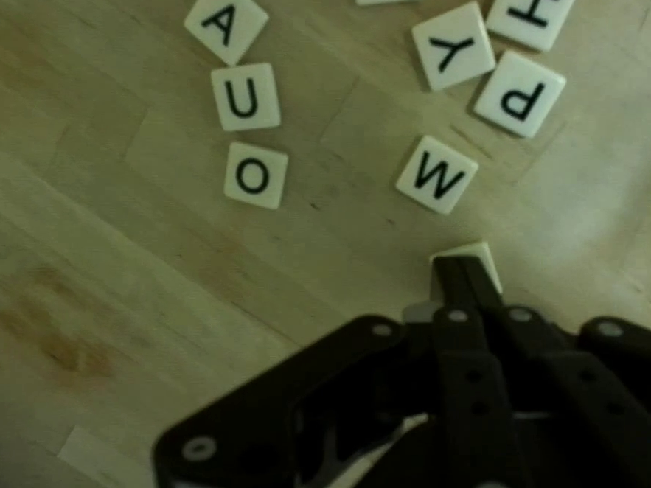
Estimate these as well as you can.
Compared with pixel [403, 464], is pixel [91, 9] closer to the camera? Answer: No.
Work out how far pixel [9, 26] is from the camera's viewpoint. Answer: The camera is 7.0 inches from pixel [9, 26].
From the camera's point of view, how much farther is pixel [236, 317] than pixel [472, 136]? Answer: Something like 1.7 inches.
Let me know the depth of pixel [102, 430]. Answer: Maybe 9.3 inches.
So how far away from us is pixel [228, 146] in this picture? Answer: Its depth is about 6.9 inches.
